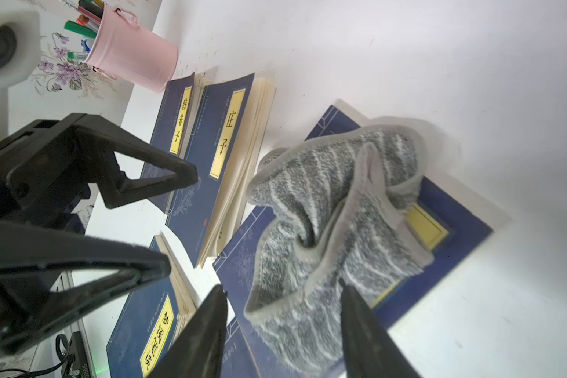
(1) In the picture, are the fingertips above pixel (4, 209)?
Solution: Nope.
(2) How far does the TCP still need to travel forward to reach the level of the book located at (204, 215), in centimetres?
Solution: 14.1 cm forward.
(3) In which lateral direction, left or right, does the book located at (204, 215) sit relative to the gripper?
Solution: Left, I think.
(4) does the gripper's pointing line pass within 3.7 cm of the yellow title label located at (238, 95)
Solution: Nope.
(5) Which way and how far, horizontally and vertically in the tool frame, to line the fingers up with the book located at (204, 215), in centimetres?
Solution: You'd move 7.5 cm to the left and 7.5 cm down.
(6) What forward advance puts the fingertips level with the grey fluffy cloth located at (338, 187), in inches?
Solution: 2.8 in along the approach axis.
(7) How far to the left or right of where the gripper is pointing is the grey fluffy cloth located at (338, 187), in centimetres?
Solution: Estimate: 4.0 cm to the right.
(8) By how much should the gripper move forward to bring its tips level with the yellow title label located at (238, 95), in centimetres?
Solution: Something like 20.3 cm.
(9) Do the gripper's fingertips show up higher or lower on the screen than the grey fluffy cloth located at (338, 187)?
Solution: The gripper's fingertips are lower in the picture.
